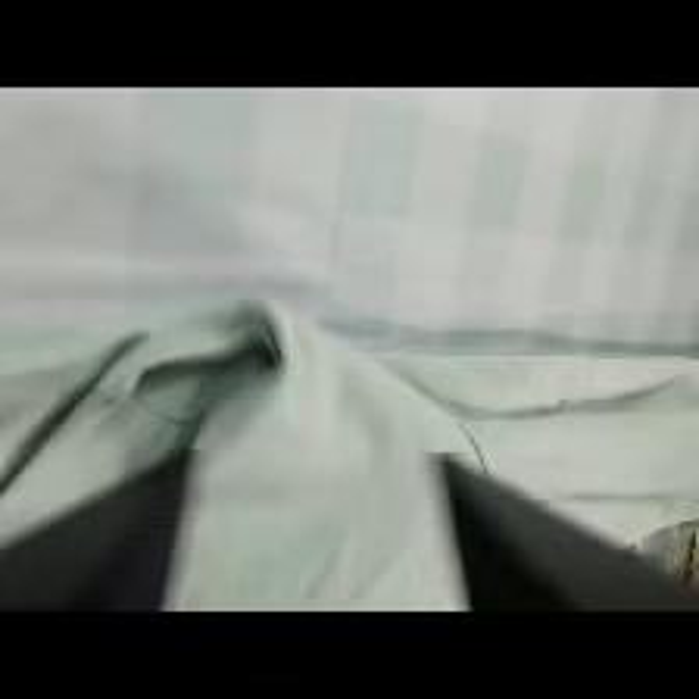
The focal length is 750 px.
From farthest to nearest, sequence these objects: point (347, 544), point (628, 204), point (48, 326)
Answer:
1. point (628, 204)
2. point (347, 544)
3. point (48, 326)

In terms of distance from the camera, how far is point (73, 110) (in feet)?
0.618

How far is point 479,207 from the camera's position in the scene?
323 millimetres

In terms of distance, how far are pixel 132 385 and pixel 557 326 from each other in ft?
0.854

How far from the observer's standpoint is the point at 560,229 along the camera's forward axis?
1.236 ft

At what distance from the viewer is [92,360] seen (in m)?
0.210

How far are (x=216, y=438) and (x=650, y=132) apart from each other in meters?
0.316

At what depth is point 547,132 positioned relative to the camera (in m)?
0.346

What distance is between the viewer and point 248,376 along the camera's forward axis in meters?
0.253

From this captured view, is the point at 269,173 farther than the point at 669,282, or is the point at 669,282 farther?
the point at 669,282

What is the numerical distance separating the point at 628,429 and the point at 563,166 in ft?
0.730

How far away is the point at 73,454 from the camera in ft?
0.696

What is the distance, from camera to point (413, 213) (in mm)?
293

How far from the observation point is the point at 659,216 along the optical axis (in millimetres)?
457

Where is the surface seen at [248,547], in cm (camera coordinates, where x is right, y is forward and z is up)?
(-2.9, 27.6, -6.9)

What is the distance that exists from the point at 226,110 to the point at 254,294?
5.9 centimetres

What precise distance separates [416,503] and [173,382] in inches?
6.24

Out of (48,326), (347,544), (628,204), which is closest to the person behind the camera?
(48,326)

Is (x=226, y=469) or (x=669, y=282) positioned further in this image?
(x=669, y=282)

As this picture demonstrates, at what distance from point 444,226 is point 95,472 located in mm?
172

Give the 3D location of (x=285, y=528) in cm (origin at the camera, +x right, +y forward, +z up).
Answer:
(-1.5, 28.7, -6.4)

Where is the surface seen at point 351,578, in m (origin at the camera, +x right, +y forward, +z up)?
(0.011, 0.326, -0.095)
